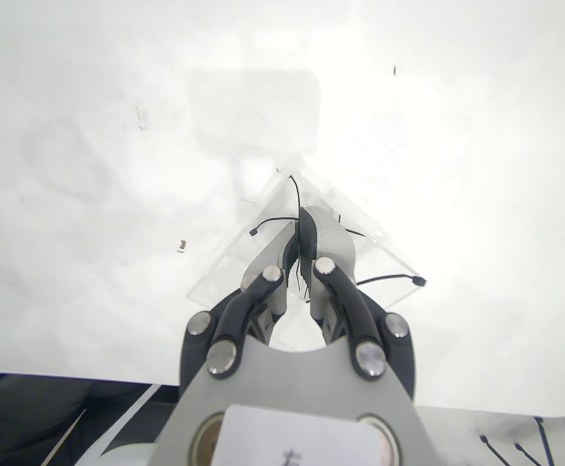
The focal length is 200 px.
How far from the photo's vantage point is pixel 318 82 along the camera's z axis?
0.099m

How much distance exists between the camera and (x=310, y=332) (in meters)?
0.186

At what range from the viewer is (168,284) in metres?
0.160

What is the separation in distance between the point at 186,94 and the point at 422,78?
120 millimetres

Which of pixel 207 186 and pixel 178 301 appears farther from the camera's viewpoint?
pixel 178 301

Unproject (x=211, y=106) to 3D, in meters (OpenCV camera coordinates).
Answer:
(-0.046, -0.059, 0.104)

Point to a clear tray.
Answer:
(388,259)

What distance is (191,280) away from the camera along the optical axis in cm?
15.7

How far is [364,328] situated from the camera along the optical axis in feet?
0.211

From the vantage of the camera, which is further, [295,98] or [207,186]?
[207,186]

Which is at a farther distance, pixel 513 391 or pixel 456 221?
pixel 513 391

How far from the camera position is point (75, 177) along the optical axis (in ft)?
0.394

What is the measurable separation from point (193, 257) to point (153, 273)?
0.038 meters

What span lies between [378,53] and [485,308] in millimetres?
216

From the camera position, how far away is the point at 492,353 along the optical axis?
0.201 meters

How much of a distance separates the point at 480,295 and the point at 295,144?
195 millimetres

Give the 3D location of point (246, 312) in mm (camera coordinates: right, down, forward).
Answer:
(-19, 34, 71)

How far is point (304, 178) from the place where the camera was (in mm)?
121

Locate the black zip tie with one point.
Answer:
(298, 191)
